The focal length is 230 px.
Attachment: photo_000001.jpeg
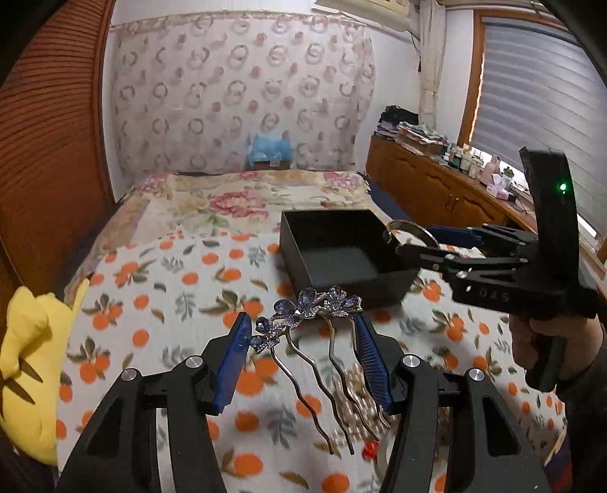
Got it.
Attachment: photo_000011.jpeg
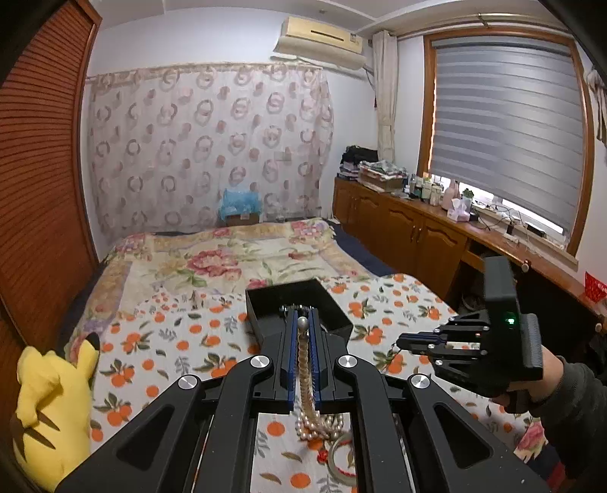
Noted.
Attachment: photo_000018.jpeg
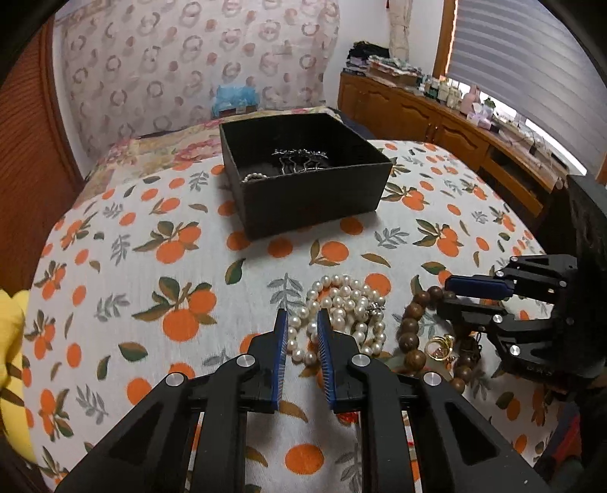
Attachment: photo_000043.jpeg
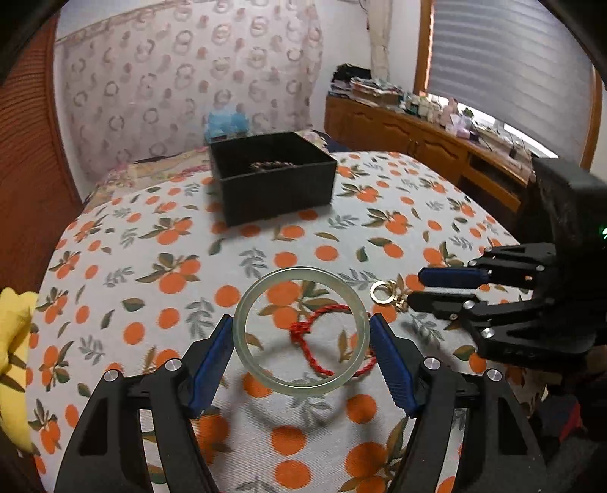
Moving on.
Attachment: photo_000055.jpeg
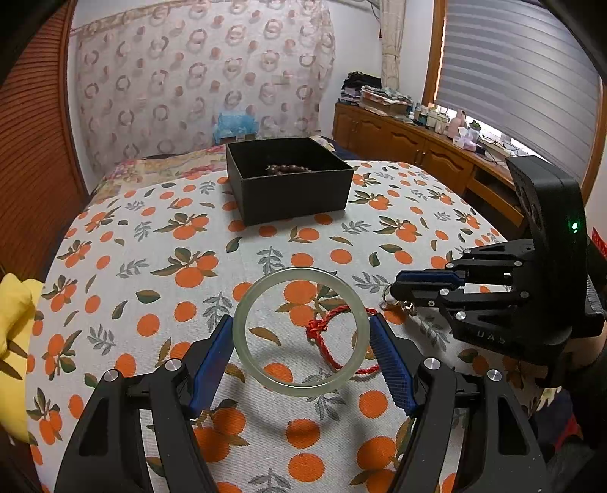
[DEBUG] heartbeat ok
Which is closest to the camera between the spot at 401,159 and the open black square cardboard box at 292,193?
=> The closer one is the open black square cardboard box at 292,193.
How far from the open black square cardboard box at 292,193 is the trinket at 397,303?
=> It's about 150 mm.
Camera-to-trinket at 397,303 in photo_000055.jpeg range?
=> Around 191 mm.
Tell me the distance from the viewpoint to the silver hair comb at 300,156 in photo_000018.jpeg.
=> Its depth is about 250 mm.
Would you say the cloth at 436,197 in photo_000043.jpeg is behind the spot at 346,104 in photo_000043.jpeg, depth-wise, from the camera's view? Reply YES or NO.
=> NO.
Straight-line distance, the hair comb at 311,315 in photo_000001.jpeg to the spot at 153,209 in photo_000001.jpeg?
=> Around 1040 mm, point to point.
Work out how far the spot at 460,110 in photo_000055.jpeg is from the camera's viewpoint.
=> 1089 mm or so.
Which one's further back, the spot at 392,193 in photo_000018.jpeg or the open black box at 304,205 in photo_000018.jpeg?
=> I think the spot at 392,193 in photo_000018.jpeg.
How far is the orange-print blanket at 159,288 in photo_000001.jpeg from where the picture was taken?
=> Somewhere near 236 mm.
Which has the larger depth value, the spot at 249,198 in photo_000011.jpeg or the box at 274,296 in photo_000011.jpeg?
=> The more distant is the spot at 249,198 in photo_000011.jpeg.
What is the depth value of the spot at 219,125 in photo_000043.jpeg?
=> Around 1663 mm.
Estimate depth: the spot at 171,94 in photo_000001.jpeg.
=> Roughly 1308 mm from the viewpoint.
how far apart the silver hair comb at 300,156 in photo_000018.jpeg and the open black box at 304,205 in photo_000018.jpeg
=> The distance is about 107 mm.
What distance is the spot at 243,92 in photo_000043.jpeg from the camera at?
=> Looks like 1602 mm.
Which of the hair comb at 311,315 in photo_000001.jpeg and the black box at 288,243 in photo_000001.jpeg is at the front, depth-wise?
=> Closer: the hair comb
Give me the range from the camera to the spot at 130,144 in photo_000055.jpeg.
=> Looks like 1412 mm.
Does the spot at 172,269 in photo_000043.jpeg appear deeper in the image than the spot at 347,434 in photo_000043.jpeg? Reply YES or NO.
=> YES.
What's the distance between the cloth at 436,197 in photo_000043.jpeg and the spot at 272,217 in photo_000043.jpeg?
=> ~266 mm
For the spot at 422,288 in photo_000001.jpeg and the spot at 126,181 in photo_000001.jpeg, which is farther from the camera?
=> It's the spot at 126,181 in photo_000001.jpeg.
